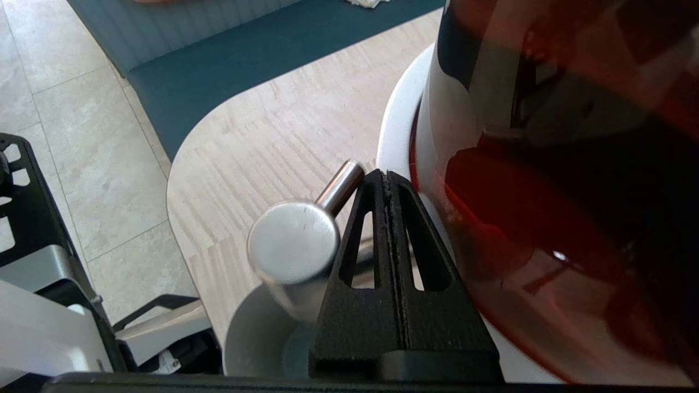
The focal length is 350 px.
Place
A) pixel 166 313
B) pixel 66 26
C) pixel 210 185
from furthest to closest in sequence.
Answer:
pixel 66 26 → pixel 166 313 → pixel 210 185

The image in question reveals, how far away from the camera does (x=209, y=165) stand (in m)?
0.414

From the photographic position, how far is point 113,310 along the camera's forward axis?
1103 mm

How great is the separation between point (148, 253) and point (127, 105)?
75.4 centimetres

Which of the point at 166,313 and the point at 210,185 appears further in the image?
the point at 166,313

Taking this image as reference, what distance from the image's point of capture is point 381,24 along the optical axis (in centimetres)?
102.0

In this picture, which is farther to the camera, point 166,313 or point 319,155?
point 166,313

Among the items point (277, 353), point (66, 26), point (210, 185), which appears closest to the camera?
point (277, 353)

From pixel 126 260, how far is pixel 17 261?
2.906 feet

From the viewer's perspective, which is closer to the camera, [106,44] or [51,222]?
[51,222]

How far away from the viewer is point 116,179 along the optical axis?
135.2 centimetres

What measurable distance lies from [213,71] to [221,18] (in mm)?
192

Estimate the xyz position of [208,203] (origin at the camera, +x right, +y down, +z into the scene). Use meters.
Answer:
(-0.158, 0.007, 0.390)

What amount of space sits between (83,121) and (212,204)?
154.6 cm

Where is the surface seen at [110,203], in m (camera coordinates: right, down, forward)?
(-0.898, 0.023, 1.301)

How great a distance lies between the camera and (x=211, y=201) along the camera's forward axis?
0.391 m

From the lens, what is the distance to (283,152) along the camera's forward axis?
0.420 metres

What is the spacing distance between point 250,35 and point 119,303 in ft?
3.072

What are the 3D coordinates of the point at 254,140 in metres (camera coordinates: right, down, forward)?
(-0.118, -0.071, 0.429)

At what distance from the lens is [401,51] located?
1.638 feet

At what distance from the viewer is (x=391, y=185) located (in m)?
0.113

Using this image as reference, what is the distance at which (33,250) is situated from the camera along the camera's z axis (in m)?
0.414

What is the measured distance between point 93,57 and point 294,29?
52.08 inches
